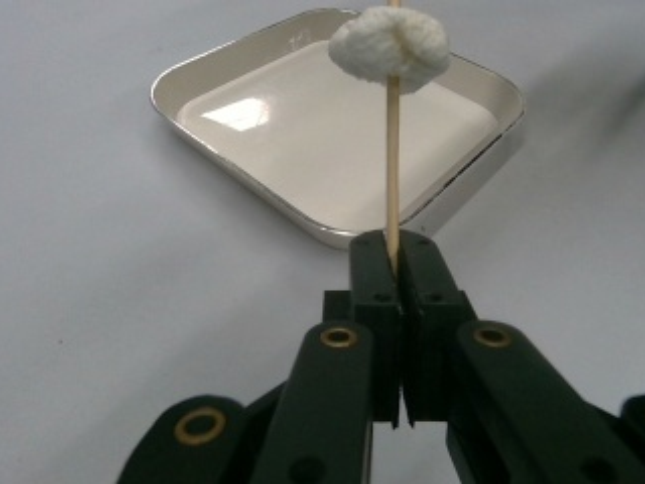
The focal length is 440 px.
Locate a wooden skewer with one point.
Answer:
[394,160]

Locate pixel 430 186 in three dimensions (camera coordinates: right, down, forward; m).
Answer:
(0.050, -0.026, 0.202)

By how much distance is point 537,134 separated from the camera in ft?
0.769

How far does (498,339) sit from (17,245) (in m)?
0.184

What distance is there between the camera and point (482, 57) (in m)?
0.286

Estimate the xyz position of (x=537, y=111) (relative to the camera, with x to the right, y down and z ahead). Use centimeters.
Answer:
(12.5, -7.6, 24.8)

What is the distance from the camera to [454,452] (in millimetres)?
73

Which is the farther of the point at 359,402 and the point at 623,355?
the point at 623,355

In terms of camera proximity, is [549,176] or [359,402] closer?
[359,402]

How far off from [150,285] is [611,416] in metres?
0.151

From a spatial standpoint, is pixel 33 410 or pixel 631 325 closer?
pixel 33 410

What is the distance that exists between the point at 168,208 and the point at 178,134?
4.0cm

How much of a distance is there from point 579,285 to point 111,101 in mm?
245

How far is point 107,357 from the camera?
0.149 meters

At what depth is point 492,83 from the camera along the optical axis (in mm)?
237

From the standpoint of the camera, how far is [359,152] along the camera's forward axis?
0.216 metres

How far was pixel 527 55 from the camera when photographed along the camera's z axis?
0.290 meters

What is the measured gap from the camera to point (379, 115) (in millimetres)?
236
